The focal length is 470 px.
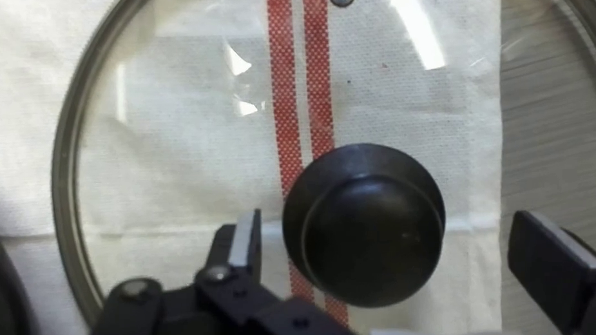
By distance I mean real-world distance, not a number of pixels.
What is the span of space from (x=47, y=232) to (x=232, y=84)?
0.346 feet

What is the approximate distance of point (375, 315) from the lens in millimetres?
212

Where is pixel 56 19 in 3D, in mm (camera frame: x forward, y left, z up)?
(192, 98, 60)

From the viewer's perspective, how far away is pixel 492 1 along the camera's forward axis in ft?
0.621

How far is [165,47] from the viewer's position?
0.193 metres

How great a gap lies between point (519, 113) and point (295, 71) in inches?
3.72

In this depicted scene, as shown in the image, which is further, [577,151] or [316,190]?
[577,151]

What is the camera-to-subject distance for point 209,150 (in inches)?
7.91

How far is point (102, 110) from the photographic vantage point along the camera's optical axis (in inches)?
7.80

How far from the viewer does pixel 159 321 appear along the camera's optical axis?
0.100 metres

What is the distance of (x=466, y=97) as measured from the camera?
19.6cm

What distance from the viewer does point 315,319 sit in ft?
0.302

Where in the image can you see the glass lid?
(391, 104)

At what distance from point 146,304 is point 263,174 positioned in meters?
0.106

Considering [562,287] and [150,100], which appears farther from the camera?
[150,100]

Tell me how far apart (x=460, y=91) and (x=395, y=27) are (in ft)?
0.123

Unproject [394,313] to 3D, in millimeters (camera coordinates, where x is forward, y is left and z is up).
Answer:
(212, -43, -66)
